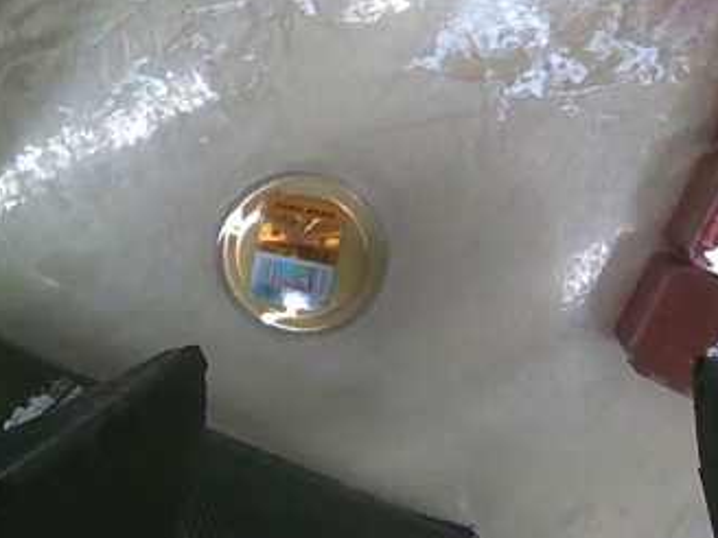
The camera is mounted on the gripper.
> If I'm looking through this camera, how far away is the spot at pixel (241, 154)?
approx. 0.210 metres
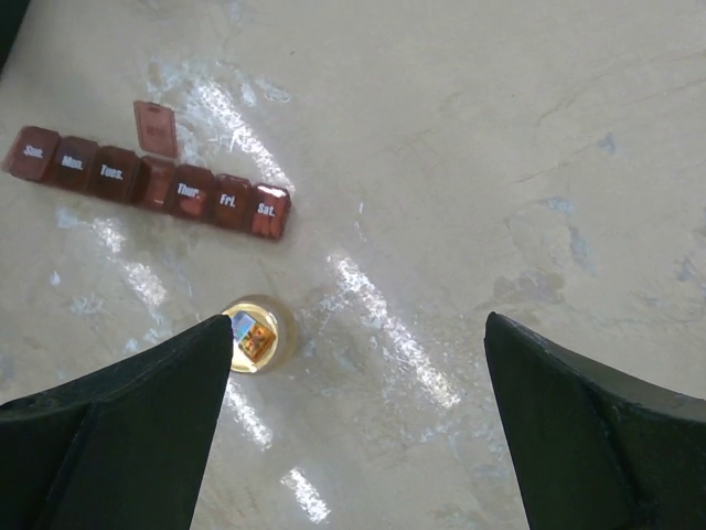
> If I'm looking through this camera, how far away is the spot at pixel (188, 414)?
approx. 0.111 metres
